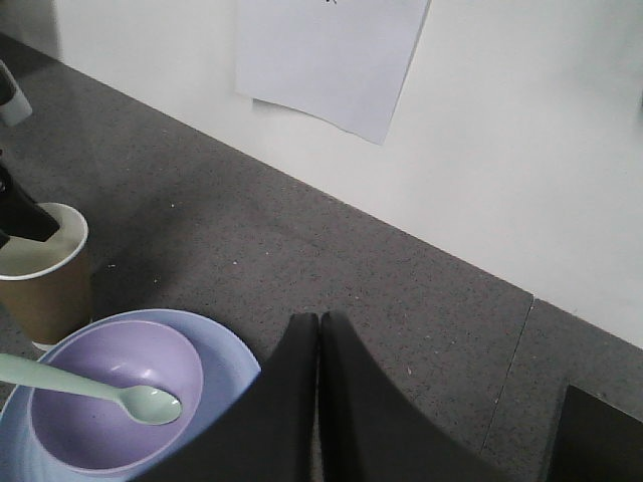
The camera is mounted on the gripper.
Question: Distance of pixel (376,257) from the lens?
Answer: 633 mm

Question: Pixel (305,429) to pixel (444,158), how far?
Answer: 540 mm

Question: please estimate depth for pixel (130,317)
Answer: 493 mm

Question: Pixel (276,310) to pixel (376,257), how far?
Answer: 152 mm

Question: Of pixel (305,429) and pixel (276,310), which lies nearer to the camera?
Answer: pixel (305,429)

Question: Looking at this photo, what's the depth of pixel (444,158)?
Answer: 581 mm

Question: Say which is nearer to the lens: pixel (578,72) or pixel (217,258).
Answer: pixel (578,72)

